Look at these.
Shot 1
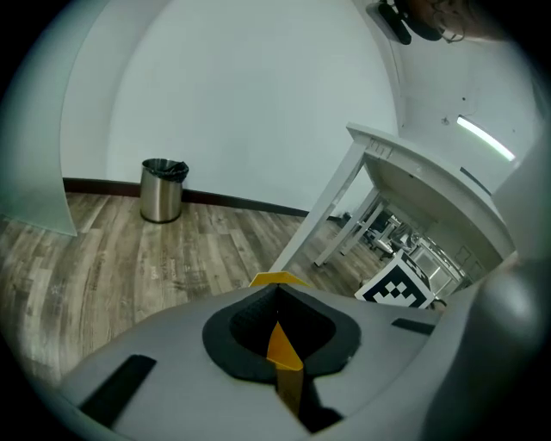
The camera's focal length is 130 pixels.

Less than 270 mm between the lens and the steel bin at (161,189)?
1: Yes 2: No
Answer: 2
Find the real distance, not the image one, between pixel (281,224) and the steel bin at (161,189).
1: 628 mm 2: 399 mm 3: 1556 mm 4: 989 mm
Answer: 4
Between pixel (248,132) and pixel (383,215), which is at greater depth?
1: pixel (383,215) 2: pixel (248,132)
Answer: 1
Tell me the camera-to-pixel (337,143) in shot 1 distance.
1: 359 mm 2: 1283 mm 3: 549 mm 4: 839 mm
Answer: 2
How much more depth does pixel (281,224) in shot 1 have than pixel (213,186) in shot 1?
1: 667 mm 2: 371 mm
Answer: 2
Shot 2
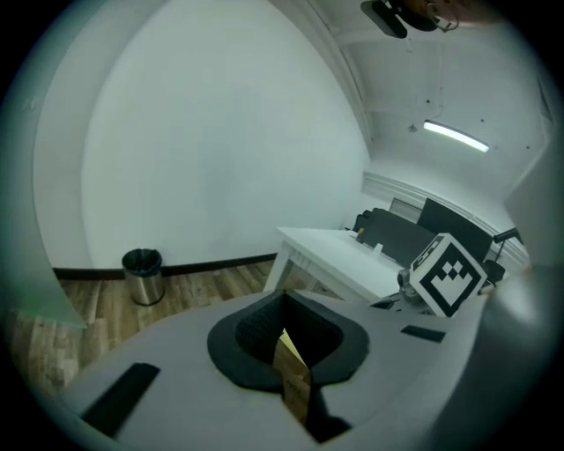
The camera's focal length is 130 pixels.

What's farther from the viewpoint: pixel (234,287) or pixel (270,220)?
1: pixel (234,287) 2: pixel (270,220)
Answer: 2
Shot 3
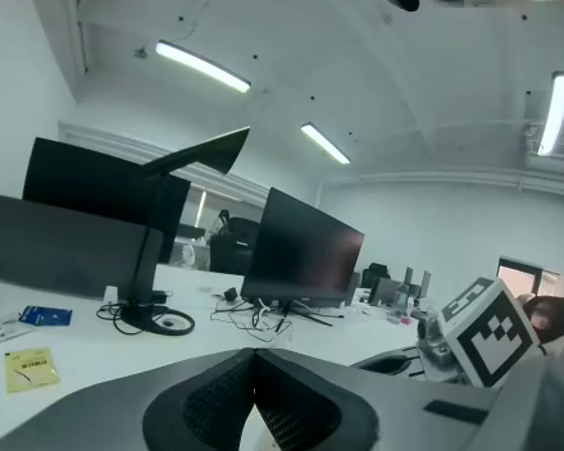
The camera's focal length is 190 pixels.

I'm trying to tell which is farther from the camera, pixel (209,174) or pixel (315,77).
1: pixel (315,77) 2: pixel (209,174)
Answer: 2
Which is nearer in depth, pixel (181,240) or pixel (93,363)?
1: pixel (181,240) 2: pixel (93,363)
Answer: 2
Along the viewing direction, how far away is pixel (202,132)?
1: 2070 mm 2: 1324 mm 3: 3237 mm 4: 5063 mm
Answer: 3
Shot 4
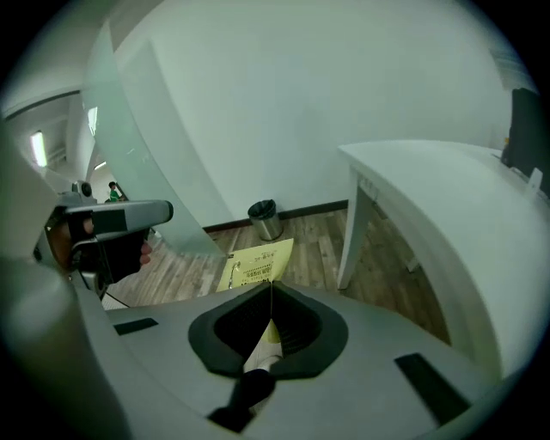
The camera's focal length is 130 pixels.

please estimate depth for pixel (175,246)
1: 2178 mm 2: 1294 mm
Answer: 2
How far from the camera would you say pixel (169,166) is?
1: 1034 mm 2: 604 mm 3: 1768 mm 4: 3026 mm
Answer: 1
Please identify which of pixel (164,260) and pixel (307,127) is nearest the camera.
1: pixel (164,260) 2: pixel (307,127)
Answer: 2
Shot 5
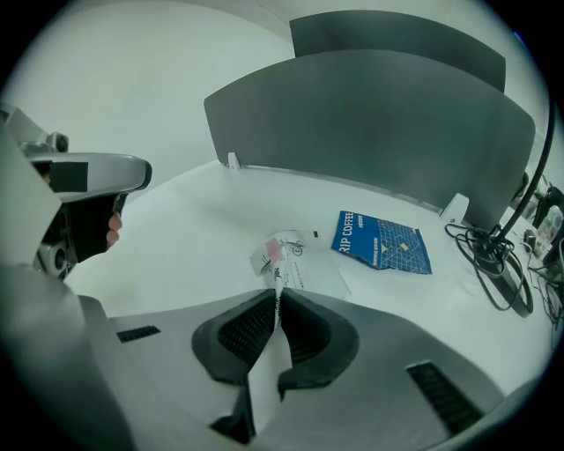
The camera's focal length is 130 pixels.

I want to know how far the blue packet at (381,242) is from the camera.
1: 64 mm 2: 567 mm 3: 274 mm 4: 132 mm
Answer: 4
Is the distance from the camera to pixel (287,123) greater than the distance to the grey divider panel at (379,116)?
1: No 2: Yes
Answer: 2
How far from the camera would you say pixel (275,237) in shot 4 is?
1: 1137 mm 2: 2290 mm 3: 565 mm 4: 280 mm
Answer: 1
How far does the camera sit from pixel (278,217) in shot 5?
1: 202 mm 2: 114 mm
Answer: 1
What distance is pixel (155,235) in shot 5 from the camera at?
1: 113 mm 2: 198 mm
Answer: 2
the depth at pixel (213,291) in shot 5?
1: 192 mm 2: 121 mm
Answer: 2
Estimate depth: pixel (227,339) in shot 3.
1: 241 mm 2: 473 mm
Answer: 2
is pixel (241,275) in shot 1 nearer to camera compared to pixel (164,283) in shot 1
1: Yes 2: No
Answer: 2
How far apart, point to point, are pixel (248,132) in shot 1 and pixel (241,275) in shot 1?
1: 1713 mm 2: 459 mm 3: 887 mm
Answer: 3
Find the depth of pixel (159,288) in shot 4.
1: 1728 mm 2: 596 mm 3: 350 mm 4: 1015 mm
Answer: 4
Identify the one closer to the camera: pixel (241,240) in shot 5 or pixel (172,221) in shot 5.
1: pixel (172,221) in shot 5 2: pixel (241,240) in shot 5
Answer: 2
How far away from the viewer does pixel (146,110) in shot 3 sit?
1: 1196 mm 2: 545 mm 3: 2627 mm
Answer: 3
